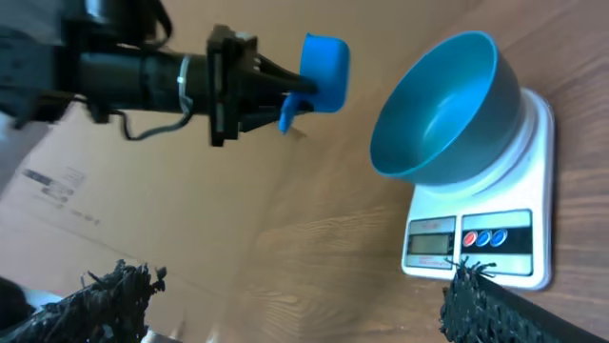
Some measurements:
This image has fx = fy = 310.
Hey, is the scale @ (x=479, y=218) within 25 inches of your fingertips right now?
Options: No | Yes
Yes
Before grasping the small blue scoop, does the gripper need to go left?
Options: Yes | No
No
